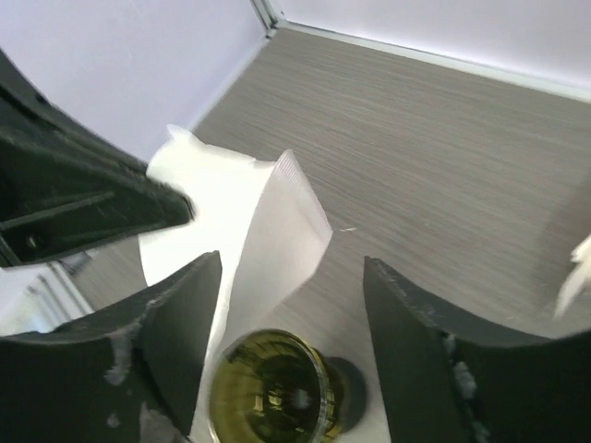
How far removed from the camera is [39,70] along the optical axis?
57.9cm

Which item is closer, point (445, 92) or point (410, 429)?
point (410, 429)

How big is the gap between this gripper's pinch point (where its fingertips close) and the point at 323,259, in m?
0.395

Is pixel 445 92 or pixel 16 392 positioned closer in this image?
pixel 16 392

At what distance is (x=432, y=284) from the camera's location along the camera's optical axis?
47.0 cm

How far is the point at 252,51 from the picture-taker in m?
0.821

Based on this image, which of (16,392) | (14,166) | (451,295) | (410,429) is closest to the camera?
(16,392)

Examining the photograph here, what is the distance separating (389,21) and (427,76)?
0.422ft

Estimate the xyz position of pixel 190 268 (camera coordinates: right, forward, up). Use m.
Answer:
(-0.037, 0.125, -0.016)

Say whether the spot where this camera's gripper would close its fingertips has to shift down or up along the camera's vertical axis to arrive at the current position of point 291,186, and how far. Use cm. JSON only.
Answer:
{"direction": "up", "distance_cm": 3.5}

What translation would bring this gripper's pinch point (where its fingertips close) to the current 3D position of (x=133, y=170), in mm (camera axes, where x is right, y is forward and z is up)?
(-76, 25, 43)

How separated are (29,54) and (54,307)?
0.458 meters

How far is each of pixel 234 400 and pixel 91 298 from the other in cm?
49.4

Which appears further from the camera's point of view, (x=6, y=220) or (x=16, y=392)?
(x=6, y=220)

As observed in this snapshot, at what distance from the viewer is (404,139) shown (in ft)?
1.888

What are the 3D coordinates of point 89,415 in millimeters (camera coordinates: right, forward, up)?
(-36, 62, -34)

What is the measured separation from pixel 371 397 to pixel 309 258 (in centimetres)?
31.8

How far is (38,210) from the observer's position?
0.539 ft

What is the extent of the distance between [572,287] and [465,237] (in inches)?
5.41

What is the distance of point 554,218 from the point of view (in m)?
0.449

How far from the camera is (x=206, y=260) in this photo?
5.28 inches

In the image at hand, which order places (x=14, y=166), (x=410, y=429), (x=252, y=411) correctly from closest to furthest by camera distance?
1. (x=410, y=429)
2. (x=14, y=166)
3. (x=252, y=411)

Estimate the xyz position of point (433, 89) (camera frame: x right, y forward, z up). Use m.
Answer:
(0.226, 0.595, 0.217)

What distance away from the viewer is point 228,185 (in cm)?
17.9

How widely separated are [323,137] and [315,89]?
117 millimetres

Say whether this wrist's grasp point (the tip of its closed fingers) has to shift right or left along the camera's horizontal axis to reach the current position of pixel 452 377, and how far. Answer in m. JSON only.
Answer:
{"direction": "right", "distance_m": 0.031}

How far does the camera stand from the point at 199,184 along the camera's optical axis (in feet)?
0.598
